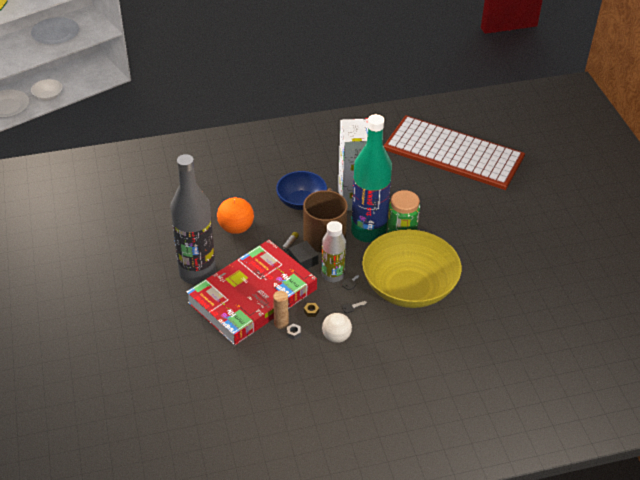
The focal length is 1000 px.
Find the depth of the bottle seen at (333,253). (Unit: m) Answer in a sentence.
From the viewpoint of this photo, the bottle seen at (333,253) is 1.98 metres away.
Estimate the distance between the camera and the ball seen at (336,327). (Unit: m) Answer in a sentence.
In camera coordinates, the ball seen at (336,327) has a depth of 1.89 metres.
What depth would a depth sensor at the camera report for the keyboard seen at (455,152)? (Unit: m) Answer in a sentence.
The distance from the camera to the keyboard seen at (455,152) comes out to 2.30 metres.
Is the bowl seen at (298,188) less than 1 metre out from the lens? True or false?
False
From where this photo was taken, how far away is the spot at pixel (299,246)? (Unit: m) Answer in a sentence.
From where the picture was taken, the spot at pixel (299,246) is about 2.07 metres away.
